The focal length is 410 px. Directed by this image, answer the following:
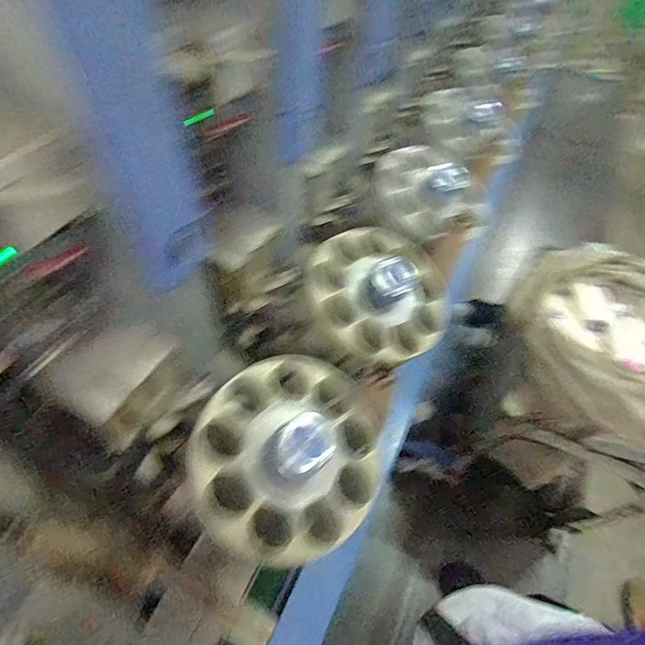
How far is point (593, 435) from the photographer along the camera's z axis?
2.713 feet

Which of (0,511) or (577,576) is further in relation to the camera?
(577,576)

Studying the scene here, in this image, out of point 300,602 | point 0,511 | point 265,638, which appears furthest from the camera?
point 300,602

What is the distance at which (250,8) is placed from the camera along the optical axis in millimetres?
606

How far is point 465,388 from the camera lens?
1310 millimetres

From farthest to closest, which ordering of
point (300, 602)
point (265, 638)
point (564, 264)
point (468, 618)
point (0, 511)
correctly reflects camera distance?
point (564, 264), point (300, 602), point (265, 638), point (0, 511), point (468, 618)

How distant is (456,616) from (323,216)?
2.864 feet

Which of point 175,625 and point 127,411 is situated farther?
point 175,625

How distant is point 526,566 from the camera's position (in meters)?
1.248

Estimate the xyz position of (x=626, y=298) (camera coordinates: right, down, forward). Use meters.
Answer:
(0.773, -0.060, 1.055)

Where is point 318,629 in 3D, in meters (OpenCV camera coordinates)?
(-0.009, 0.671, 0.908)

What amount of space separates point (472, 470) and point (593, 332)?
0.586 m

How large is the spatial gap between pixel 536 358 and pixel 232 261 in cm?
67.7

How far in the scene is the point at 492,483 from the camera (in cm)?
129.1

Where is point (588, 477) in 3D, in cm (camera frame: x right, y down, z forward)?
(74.4, 43.3, 115.8)

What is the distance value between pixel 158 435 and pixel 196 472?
0.300 meters

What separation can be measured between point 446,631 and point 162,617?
24.26 inches

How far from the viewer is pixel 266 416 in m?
0.567

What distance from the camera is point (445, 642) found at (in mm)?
503

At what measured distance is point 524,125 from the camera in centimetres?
203.4

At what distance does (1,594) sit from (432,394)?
107.3cm

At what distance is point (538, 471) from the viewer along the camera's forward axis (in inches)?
48.09

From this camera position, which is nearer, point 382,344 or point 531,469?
point 382,344
